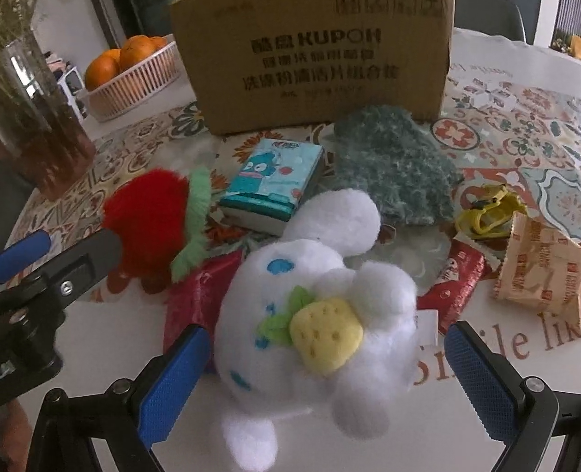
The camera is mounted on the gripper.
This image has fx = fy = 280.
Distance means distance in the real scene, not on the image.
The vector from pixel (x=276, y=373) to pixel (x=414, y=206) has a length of one hundred twenty millimetres.
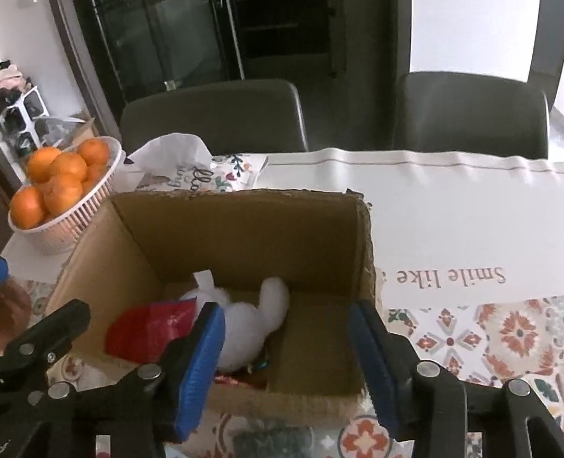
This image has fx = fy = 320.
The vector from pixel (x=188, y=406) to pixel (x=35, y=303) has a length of four hundred eighty-seven millimetres.
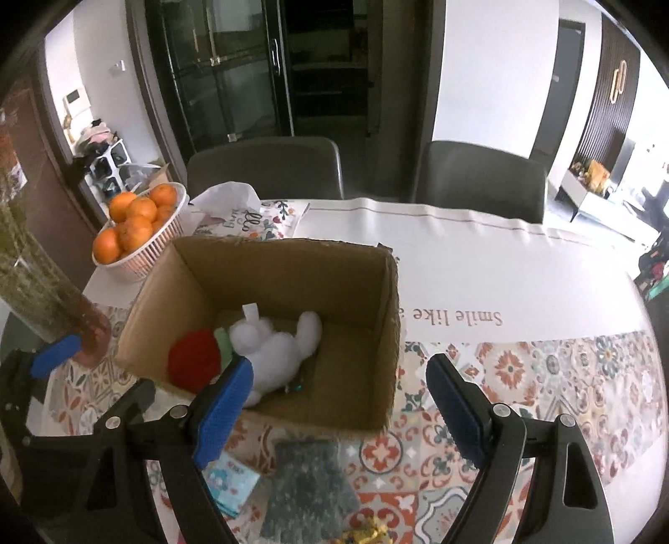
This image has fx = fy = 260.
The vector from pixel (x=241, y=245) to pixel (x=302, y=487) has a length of two hundred fifty-three millimetres.
